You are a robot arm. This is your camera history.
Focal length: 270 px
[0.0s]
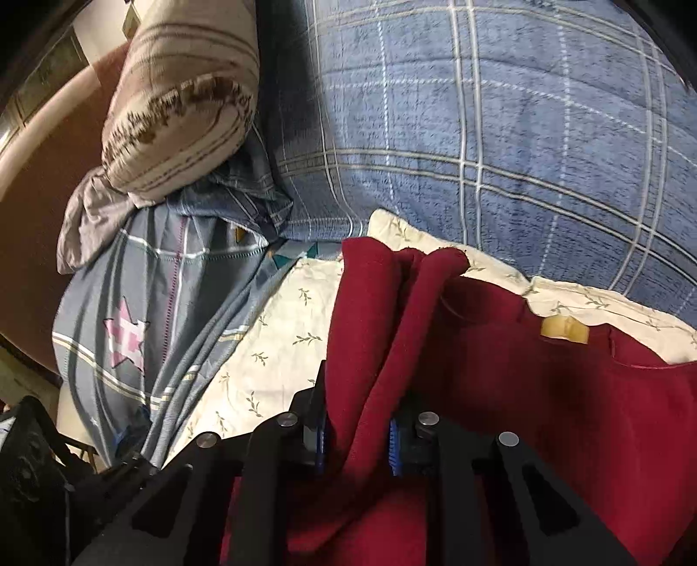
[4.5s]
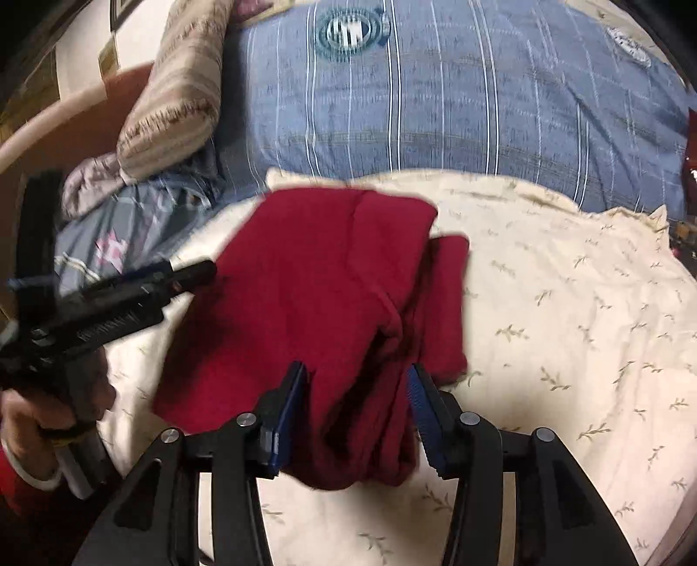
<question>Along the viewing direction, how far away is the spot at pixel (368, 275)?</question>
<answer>about 14.4 centimetres</answer>
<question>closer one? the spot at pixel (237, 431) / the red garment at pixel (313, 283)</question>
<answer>the spot at pixel (237, 431)</answer>
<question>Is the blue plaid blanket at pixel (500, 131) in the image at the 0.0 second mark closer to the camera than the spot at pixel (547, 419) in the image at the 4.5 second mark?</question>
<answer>no</answer>
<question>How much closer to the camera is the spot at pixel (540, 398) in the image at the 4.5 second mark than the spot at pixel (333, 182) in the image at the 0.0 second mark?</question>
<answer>14.8 centimetres</answer>
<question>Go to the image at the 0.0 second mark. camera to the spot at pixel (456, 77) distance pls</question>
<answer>about 13.6 centimetres</answer>
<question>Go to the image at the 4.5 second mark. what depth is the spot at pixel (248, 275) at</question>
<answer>about 16.6 centimetres</answer>
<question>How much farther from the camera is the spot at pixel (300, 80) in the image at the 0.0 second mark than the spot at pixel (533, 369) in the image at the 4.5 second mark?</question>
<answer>7.9 centimetres</answer>
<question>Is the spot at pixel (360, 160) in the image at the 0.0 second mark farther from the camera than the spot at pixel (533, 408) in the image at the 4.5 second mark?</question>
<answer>yes</answer>
